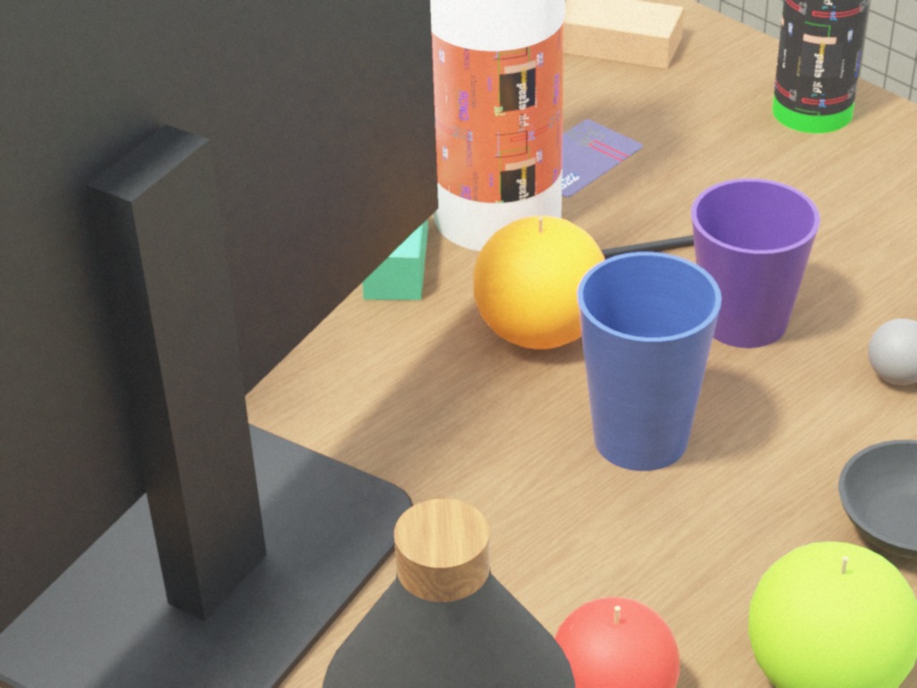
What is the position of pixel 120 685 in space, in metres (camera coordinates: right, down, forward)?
(-0.172, 0.173, 0.896)

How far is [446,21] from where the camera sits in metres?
1.08

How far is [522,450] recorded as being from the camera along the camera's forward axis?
1036mm

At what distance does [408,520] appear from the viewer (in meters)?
0.56

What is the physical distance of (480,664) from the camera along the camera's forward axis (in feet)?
1.86

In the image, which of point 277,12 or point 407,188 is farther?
point 407,188

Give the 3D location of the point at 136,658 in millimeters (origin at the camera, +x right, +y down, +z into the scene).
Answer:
(-166, 162, 909)

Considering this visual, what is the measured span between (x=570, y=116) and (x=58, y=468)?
60.5 centimetres

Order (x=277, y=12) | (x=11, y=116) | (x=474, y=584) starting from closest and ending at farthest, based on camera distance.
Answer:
(x=474, y=584) < (x=11, y=116) < (x=277, y=12)

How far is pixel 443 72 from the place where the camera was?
1.11m

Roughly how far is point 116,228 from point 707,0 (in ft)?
5.87

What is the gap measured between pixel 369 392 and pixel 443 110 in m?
0.19

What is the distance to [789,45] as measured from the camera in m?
1.25

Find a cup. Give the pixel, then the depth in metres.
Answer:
(754,273), 1.052 metres

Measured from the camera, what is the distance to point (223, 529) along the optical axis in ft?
3.00

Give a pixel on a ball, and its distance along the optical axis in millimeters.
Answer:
[895, 351], 1046 millimeters

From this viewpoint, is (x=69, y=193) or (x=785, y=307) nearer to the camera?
(x=69, y=193)

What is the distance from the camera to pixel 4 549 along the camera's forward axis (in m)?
0.80

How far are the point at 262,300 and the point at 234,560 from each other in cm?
13.8
